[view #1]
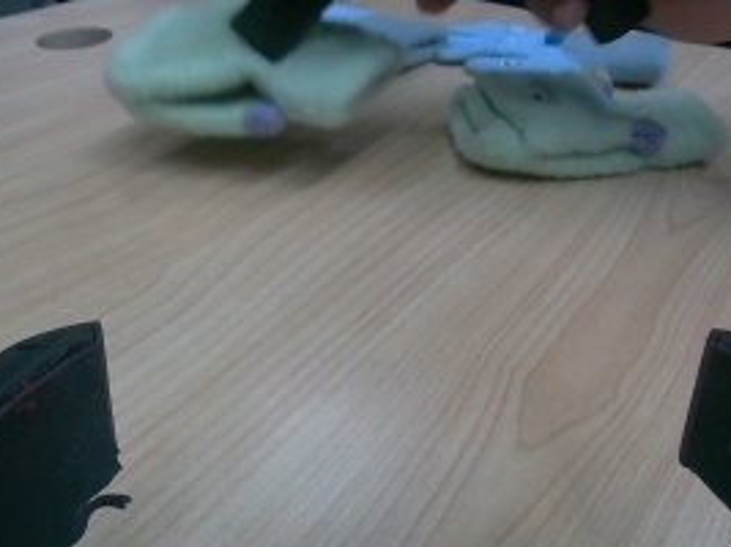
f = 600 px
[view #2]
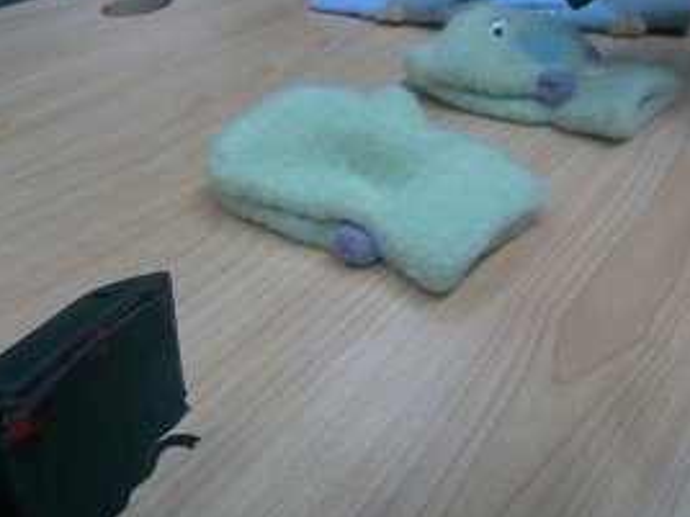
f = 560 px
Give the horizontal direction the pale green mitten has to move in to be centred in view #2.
Left
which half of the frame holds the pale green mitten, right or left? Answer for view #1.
Right
